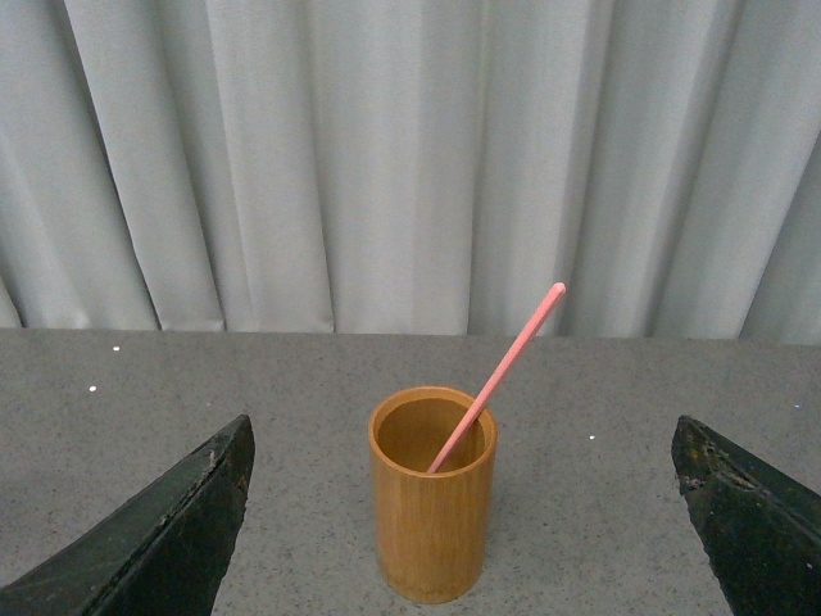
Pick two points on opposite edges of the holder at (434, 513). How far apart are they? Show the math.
Real span: about 7.2 cm
Edges: (375, 494), (490, 494)
Apparent span = 490 - 375 = 115 px
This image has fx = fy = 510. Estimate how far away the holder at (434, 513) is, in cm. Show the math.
Depth = focal length * real span / apparent span = 510 * 7.2 / 115 = 31.9 cm
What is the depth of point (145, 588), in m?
0.067
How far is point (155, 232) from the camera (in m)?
0.569
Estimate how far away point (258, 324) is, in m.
0.645
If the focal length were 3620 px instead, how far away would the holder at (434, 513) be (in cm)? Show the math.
Depth = focal length * real span / apparent span = 3620 * 7.2 / 115 = 226.6 cm
